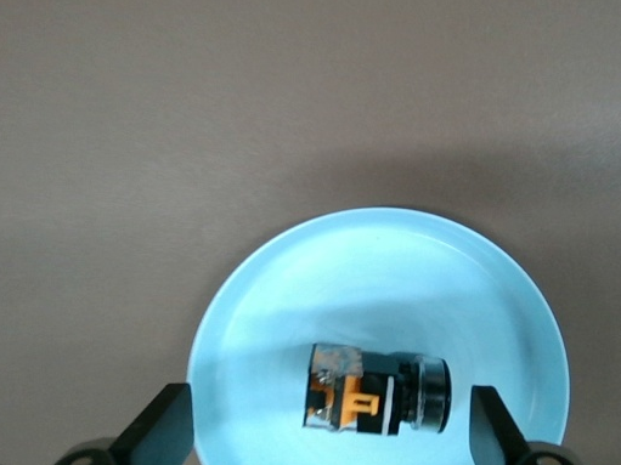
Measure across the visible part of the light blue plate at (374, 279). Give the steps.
Real span ≈ 18.3 cm
Edges: (190, 363), (565, 363)
Apparent span = 565 - 190 = 375 px
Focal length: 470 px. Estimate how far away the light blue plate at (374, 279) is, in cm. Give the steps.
Depth = focal length × real span / apparent span = 470 × 18.3 / 375 = 22.9 cm
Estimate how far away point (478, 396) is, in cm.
14.2
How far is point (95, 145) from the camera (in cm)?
23.5
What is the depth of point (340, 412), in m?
0.217
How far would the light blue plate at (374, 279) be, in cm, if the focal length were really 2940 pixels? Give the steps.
Depth = focal length × real span / apparent span = 2940 × 18.3 / 375 = 143.5 cm
